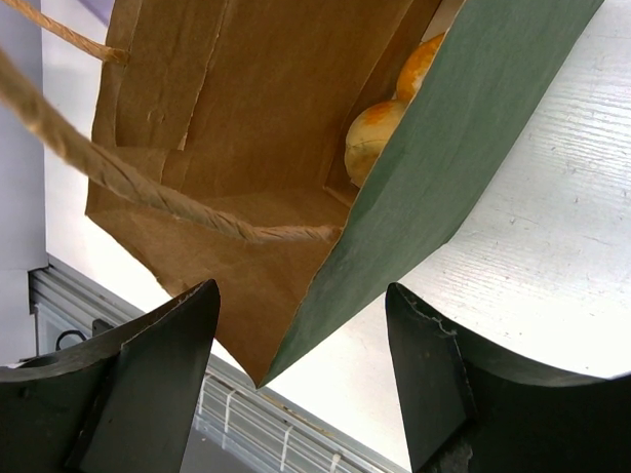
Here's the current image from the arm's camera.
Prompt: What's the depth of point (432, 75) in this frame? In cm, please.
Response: The distance between the lens and point (432, 75) is 9.9 centimeters.

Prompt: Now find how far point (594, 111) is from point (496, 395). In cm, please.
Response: Point (594, 111) lies at a distance from point (496, 395) of about 31.5 centimeters.

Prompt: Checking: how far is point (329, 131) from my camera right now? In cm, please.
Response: The distance from the camera to point (329, 131) is 31.7 centimeters.

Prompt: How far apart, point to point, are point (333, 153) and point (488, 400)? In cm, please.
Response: The Euclidean distance from point (333, 153) to point (488, 400) measures 29.2 centimeters.

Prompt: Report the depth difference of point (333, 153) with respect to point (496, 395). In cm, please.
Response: Compared with point (496, 395), point (333, 153) is farther from the lens by 27.9 centimeters.

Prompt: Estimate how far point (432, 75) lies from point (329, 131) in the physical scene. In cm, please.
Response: The Euclidean distance from point (329, 131) to point (432, 75) measures 22.3 centimeters.

